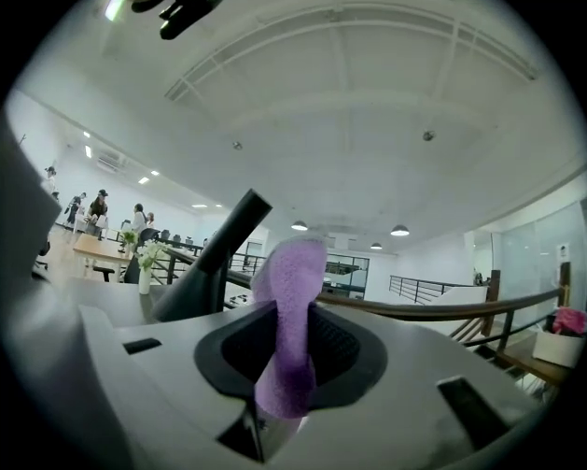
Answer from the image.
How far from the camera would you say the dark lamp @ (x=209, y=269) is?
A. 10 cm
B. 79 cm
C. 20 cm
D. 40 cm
C. 20 cm
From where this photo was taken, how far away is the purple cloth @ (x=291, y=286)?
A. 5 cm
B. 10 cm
B. 10 cm
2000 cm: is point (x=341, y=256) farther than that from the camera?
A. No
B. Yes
A. No
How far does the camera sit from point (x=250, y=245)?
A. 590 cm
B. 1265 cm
A. 590 cm
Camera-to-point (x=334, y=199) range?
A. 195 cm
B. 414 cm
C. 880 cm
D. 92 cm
B. 414 cm
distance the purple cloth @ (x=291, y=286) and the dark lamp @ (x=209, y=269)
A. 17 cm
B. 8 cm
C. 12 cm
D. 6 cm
A. 17 cm
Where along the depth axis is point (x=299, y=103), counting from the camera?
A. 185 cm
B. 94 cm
A. 185 cm
